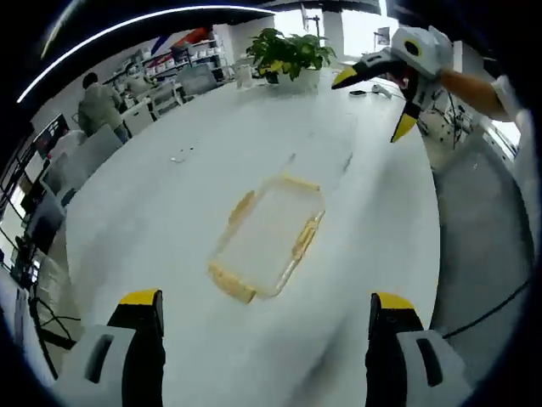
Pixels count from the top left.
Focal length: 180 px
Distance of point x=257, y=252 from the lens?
230mm

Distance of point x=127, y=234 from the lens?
283mm

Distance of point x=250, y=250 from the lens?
235mm

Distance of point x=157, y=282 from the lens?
213mm

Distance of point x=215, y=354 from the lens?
146mm

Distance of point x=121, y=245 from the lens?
266mm

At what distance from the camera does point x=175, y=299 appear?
195mm

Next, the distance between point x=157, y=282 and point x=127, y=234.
158mm

